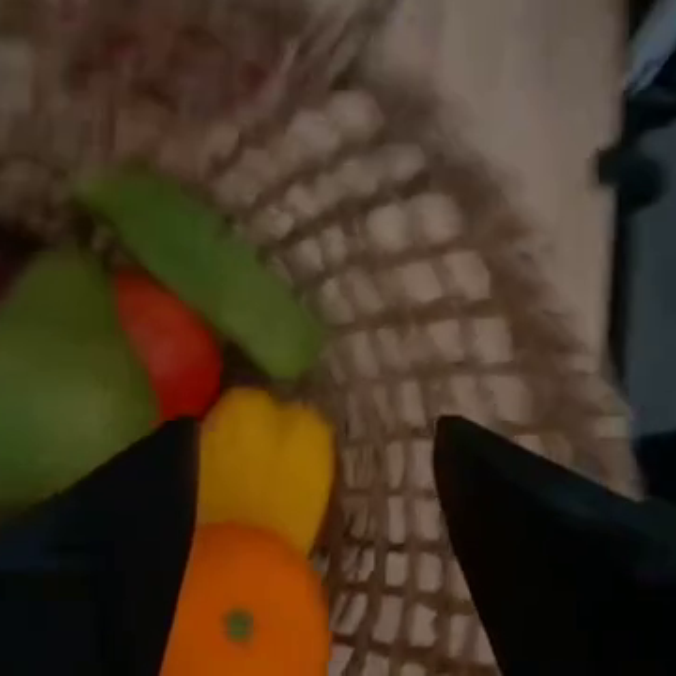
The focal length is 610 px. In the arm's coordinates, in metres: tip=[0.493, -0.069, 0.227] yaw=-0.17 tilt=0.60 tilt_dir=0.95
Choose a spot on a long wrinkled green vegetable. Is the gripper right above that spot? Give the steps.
Long wrinkled green vegetable: at (166, 224)
Where the gripper would land: (193, 453)
Offset right in the image ≈ -0.016 m
Offset up in the image ≈ 0.097 m
Image right, in the arm's axes = (cos(yaw), sin(yaw)) = (cos(-0.17), sin(-0.17)) = (0.986, -0.169)
Image up, in the arm's axes = (-sin(yaw), cos(yaw)) = (0.169, 0.986)
Move = offset right · image right + offset up · image up = -0.016 · (0.986, -0.169) + 0.097 · (0.169, 0.986) = (0.001, 0.098) m
New position = tip + move = (0.493, -0.069) + (0.001, 0.098) = (0.494, 0.029) m
Length of the move = √(0.001² + 0.098²) = 0.098 m
Lined up (within 0.02 m)? 0.098 ≥ 0.02, so no
